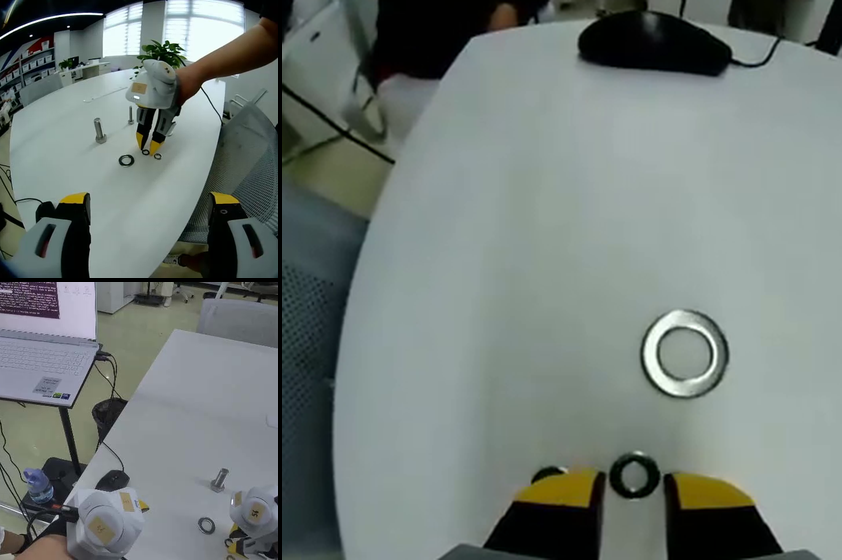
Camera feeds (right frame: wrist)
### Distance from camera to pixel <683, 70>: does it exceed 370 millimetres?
nope

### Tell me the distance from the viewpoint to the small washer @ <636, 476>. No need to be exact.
108 millimetres

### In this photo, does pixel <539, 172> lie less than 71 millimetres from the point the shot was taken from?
nope

